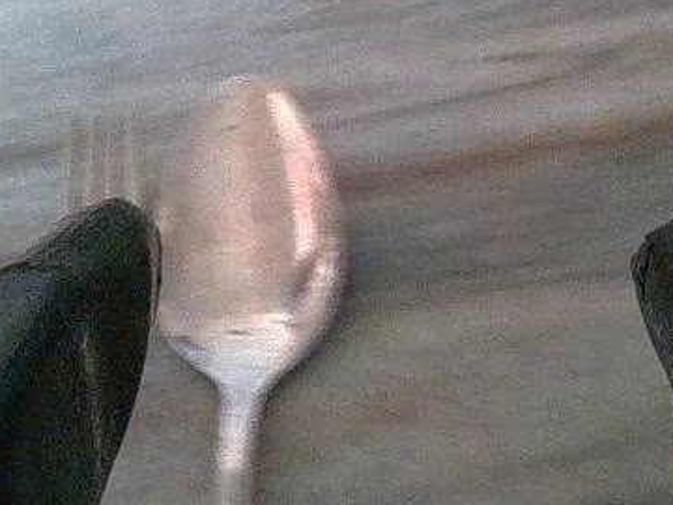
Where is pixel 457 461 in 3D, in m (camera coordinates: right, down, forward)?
(0.021, 0.036, 0.134)

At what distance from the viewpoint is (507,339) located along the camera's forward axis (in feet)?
0.473

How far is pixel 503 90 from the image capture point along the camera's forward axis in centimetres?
18.0

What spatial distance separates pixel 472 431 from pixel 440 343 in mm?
18

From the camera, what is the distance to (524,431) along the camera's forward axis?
13.5 cm

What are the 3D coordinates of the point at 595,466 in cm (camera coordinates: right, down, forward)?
(4.4, 3.6, 13.0)

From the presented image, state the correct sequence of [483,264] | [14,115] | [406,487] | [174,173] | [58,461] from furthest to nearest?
[14,115] > [174,173] > [483,264] > [406,487] > [58,461]

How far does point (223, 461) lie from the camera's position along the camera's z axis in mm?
139

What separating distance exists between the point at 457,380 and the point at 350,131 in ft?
0.224

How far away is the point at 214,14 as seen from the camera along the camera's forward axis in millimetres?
214

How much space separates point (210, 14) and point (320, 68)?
4.4cm

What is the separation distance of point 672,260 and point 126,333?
0.067 m

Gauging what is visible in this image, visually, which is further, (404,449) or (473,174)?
(473,174)

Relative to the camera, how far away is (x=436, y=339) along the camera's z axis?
0.146 meters

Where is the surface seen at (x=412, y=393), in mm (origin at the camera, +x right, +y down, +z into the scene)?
(14, 26, 141)

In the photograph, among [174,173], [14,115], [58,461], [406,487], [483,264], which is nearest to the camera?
[58,461]

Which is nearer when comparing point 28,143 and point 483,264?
point 483,264

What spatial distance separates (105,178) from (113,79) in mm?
37

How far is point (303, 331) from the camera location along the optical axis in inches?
5.79

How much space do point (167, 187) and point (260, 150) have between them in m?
0.025

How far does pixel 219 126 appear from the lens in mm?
176

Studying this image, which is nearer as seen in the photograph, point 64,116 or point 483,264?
point 483,264

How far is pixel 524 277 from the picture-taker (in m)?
0.151
